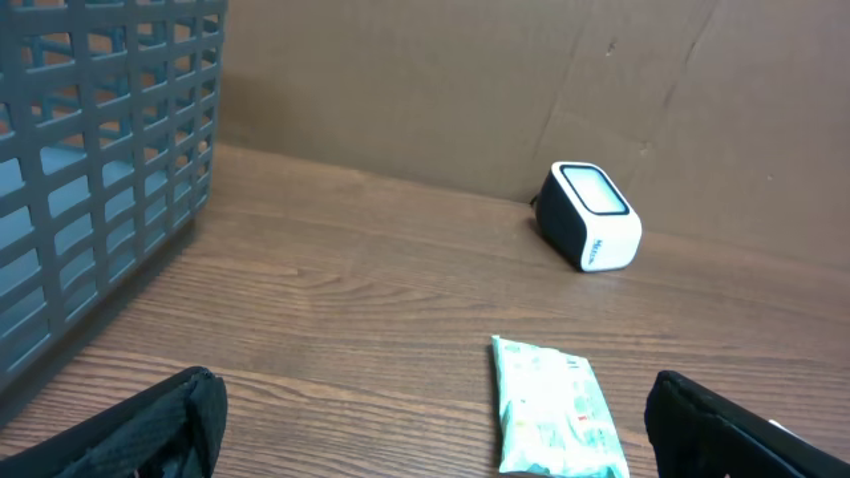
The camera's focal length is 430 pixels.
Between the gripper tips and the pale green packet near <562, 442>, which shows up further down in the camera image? The pale green packet near <562, 442>
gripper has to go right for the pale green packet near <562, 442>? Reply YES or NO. YES
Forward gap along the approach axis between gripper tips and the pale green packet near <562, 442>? About 108 millimetres
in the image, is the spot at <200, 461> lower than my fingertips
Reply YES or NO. YES
